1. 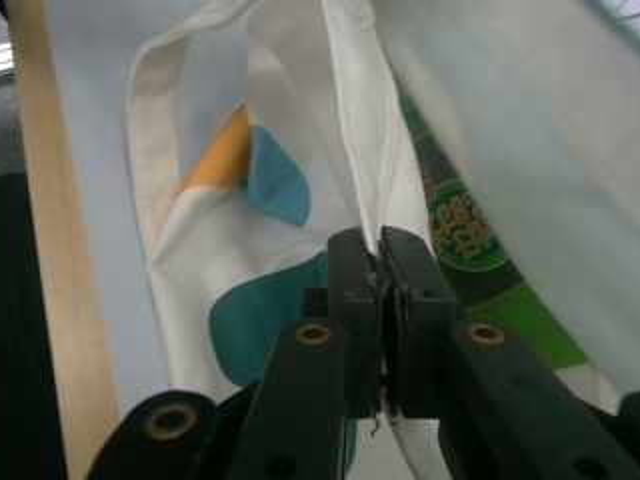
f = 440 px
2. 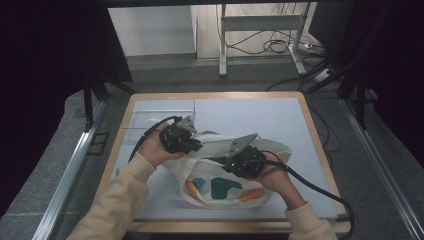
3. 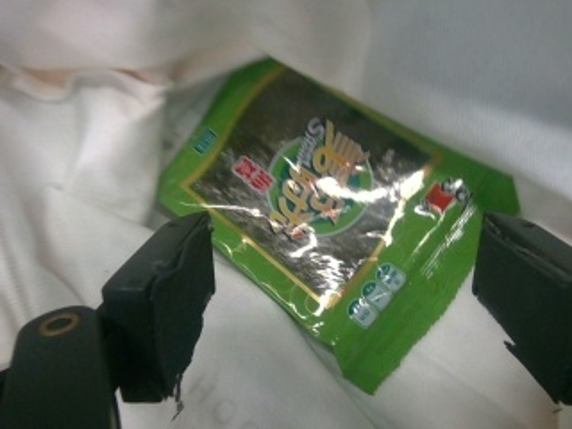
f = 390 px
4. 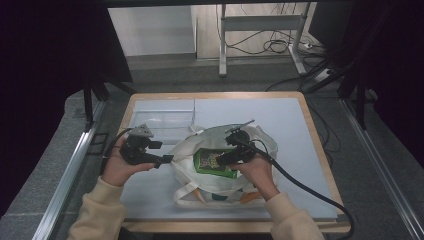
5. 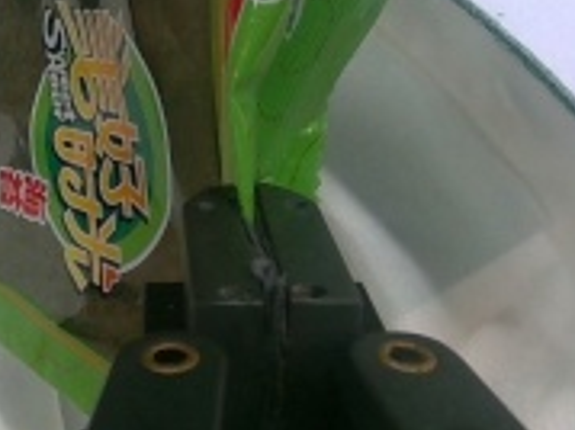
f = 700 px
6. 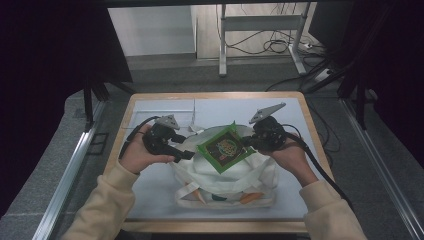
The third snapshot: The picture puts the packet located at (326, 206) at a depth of 18.1 centimeters.
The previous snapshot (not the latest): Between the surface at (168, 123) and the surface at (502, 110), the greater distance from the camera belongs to the surface at (502, 110).
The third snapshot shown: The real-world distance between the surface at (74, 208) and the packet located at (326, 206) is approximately 10.9 centimeters.
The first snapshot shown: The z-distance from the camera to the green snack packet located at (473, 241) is 21.4 centimeters.
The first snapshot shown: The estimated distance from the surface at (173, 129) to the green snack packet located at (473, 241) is 16.5 centimeters.
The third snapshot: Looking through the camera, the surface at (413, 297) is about 16.5 centimeters away.
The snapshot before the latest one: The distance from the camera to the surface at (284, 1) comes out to 9.0 centimeters.
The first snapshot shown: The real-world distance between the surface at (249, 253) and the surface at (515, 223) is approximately 13.2 centimeters.
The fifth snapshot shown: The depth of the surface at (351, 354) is 7.4 centimeters.
